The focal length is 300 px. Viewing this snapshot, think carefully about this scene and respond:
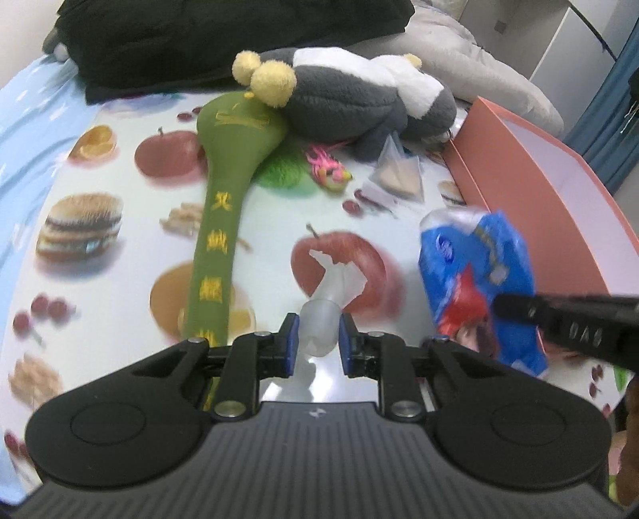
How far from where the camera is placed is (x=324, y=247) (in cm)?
26.5

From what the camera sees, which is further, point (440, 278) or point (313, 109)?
point (313, 109)

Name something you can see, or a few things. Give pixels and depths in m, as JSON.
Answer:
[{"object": "grey-and-white plush", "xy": [359, 99], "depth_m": 0.281}, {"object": "fruit-and-burger printed sheet", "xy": [120, 167], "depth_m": 0.261}]

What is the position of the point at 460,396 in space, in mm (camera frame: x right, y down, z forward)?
(34, 35, 60)

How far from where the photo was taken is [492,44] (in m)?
1.469

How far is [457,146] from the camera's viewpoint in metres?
0.398

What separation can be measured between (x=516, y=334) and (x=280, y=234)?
0.682ft

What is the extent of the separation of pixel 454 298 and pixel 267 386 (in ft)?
0.452

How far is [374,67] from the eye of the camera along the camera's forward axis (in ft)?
1.049

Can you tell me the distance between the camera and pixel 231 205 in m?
0.227

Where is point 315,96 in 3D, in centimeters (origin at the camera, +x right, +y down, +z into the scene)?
(-0.3, -15.1, 26.4)

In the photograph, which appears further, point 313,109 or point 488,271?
point 313,109

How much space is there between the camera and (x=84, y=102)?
0.316 meters

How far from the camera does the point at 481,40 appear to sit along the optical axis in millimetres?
1454

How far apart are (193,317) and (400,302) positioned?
0.168m

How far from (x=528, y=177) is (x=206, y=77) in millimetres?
442

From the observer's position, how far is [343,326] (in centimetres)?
12.9

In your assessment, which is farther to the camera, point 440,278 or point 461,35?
point 461,35
